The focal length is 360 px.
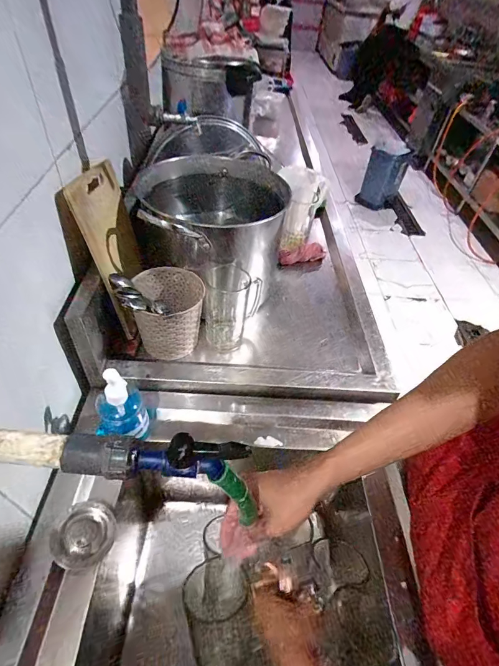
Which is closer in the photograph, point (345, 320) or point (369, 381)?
point (369, 381)

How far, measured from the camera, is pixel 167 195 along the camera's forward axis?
2.815 ft

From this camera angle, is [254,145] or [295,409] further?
[254,145]

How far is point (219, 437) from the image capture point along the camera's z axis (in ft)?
2.15

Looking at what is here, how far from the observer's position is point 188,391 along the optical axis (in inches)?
27.15

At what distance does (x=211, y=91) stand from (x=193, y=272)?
481mm

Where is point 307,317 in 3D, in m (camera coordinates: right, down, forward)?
(0.142, -0.038, 0.884)

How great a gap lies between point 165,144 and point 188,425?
652mm

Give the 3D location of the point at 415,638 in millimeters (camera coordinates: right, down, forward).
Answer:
(218, 401, 469)

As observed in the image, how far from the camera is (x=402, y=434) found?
0.40 m

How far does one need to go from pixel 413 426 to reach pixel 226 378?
0.38m

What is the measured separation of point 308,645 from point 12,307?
719 millimetres

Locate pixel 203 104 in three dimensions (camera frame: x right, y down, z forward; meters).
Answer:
(-0.118, -0.580, 0.905)

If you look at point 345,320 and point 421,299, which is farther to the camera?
point 421,299

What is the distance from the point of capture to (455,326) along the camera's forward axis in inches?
93.75

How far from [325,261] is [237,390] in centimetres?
52.5

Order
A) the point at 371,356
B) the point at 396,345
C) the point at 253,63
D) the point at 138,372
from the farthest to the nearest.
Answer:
the point at 396,345 → the point at 253,63 → the point at 371,356 → the point at 138,372

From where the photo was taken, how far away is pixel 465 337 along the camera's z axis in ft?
7.77

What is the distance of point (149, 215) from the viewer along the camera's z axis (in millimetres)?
610

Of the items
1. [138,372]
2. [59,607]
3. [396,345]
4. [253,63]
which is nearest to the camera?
[59,607]

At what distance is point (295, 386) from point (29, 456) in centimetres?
50.0

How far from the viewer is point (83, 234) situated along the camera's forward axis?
625 millimetres

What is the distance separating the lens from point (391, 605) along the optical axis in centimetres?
49.4
